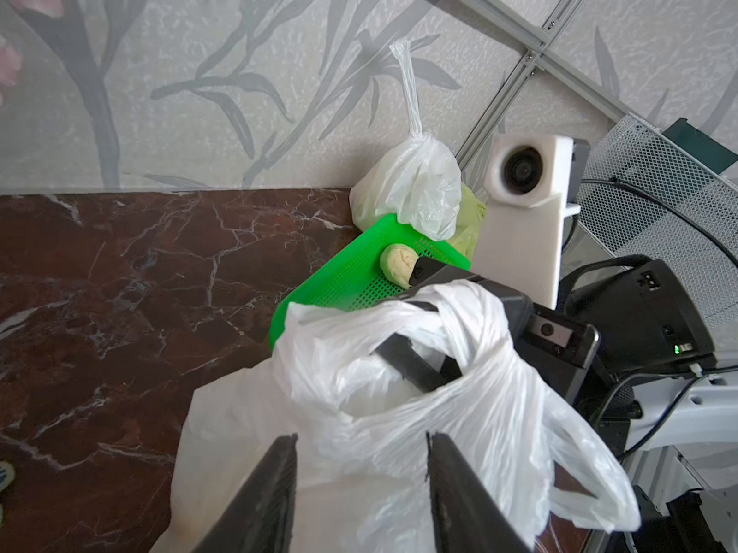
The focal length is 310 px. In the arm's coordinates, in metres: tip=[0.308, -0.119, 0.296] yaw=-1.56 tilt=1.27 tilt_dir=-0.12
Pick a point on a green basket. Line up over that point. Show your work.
Green basket: pixel (348, 271)
Going straight down, the gripper lands at: (237, 548)
Gap right in the picture ~ 0.069 m
Gap up in the picture ~ 0.292 m
Picture right, in the arm's axes = (cos(yaw), sin(yaw)) = (cos(-1.56), sin(-1.56)) = (0.011, -1.000)
Picture up, in the arm's axes = (-sin(yaw), cos(yaw)) = (1.000, 0.011)
Move = gap right * picture right + gap up * picture up = 0.069 * (0.011, -1.000) + 0.292 * (1.000, 0.011) = (0.293, -0.066) m
New position = tip + move = (0.308, -0.119) + (0.293, -0.066) = (0.601, -0.185) m
Length of the move = sqrt(0.293**2 + (-0.066)**2) = 0.300 m
Lined up before moving (within 0.02 m)? 0.300 >= 0.02, so no
